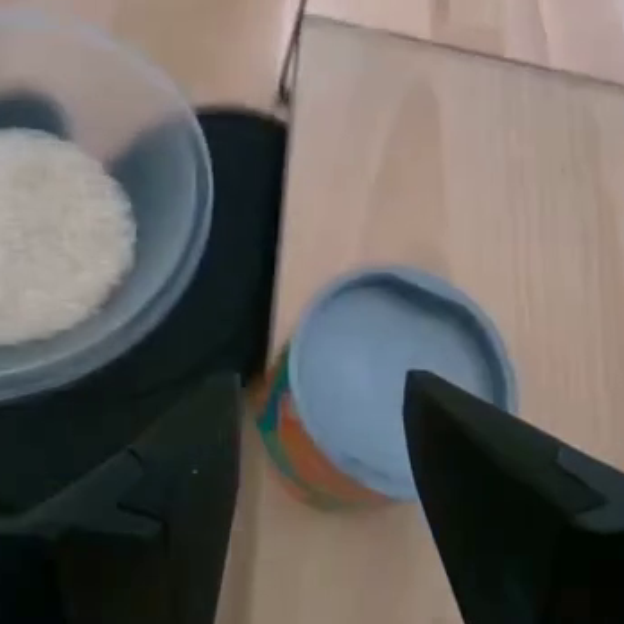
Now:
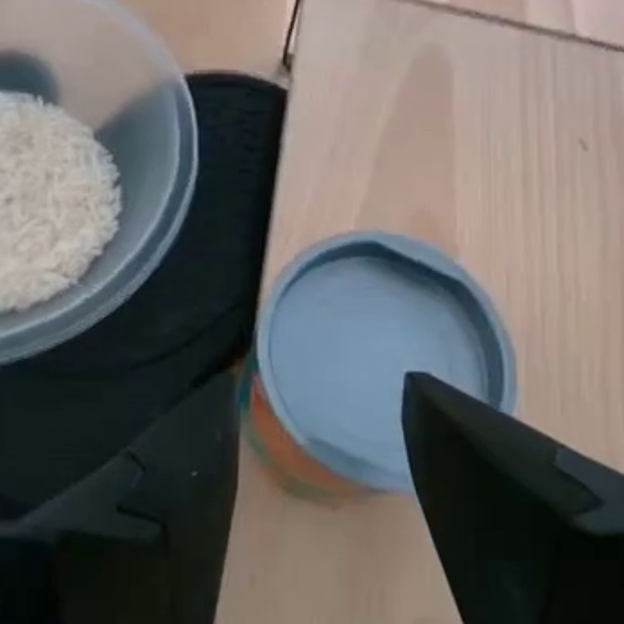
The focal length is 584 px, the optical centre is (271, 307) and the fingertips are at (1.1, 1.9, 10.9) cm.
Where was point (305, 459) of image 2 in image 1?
[335, 477]
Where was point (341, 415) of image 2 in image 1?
[365, 433]
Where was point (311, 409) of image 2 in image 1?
[341, 428]
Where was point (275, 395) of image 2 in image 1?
[308, 418]
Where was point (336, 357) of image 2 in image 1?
[356, 381]
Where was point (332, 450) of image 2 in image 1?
[361, 467]
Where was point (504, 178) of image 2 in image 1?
[492, 204]
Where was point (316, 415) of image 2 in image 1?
[346, 433]
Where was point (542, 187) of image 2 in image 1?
[527, 211]
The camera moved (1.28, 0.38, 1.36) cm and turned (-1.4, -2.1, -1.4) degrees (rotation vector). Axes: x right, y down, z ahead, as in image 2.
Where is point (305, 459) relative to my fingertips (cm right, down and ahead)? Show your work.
In image 1: (335, 477)
Lens distortion: small
Without the rotation = (335, 477) rotated by (1.4, 2.1, 1.4) degrees = (352, 464)
Disparity in x = 352 − 305 = 47 px
Pixels from centre = 352 − 271 = 81 px
Depth = (focal length × move right − pixels from centre × move ahead) ÷ disparity = (584 × 1.28 − 81 × 1.36) ÷ 47 = (747.52 − 110.16) ÷ 47 = 637.36 ÷ 47 = 13.6 cm
Right of the camera = (x − centre x) × depth ÷ focal length = (305 − 271) × 13.6 ÷ 584 = 0.8 cm
Down from the camera = (y − centre y) × depth ÷ focal length = (459 − 307) × 13.6 ÷ 584 = 3.5 cm
Offset = (right, down, depth) − fingertips = (0.8, 3.5, 13.6) − (1.1, 1.9, 10.9) = (-0.3, 1.6, 2.7) cm
Would the fingertips close on that exact spot? no
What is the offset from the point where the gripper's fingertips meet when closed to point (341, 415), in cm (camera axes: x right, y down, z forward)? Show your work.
In image 1: (365, 433)
Lens distortion: small
Without the rotation = (365, 433) rotated by (1.4, 2.1, 1.4) degrees = (384, 421)
Disparity in x = 384 − 341 = 43 px
Pixels from centre = 384 − 271 = 113 px
Depth = (focal length × move right − pixels from centre × move ahead) ÷ disparity = (584 × 1.28 − 113 × 1.36) ÷ 43 = (747.52 − 153.68) ÷ 43 = 593.84 ÷ 43 = 13.8 cm
Right of the camera = (x − centre x) × depth ÷ focal length = (341 − 271) × 13.8 ÷ 584 = 1.7 cm
Down from the camera = (y − centre y) × depth ÷ focal length = (415 − 307) × 13.8 ÷ 584 = 2.6 cm
Offset = (right, down, depth) − fingertips = (1.7, 2.6, 13.8) − (1.1, 1.9, 10.9) = (0.6, 0.7, 2.9) cm
Would the fingertips close on that exact spot? no
